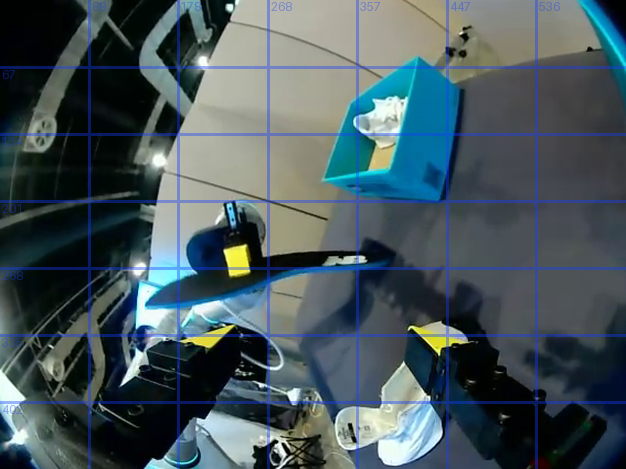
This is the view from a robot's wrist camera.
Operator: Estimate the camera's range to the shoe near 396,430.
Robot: 21.7cm.
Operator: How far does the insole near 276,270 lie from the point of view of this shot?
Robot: 21.7cm.
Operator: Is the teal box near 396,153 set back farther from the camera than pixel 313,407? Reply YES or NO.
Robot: NO.
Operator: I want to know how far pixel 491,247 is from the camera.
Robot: 28.3cm.
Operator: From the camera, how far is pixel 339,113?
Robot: 181.1cm.
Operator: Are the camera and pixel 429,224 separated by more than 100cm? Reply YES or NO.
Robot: NO.
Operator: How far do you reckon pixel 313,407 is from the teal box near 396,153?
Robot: 261.9cm.
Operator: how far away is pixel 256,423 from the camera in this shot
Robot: 230.3cm.
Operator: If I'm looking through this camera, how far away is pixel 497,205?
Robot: 28.7cm.
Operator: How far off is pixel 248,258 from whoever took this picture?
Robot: 24.2cm.
